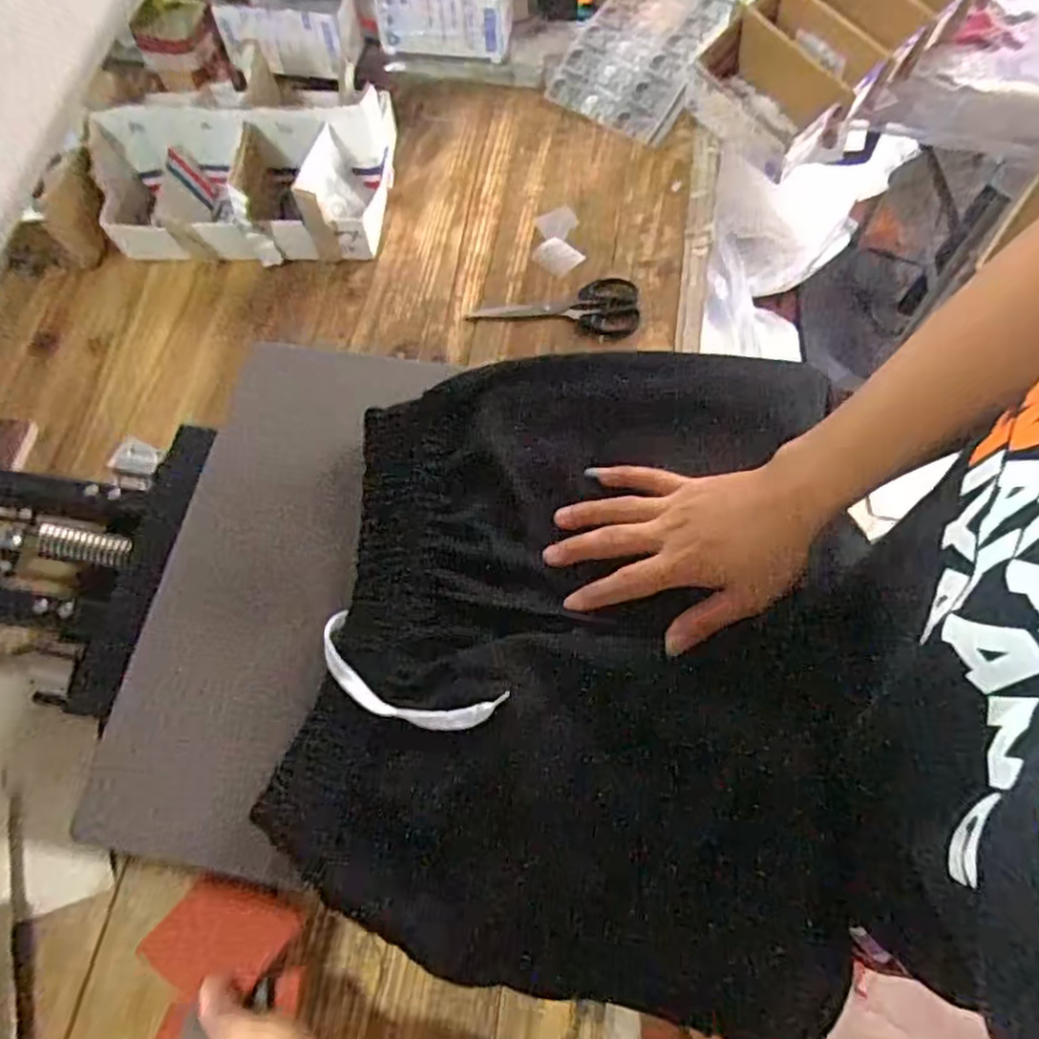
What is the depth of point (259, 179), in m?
0.682
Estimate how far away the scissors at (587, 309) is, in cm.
71.3
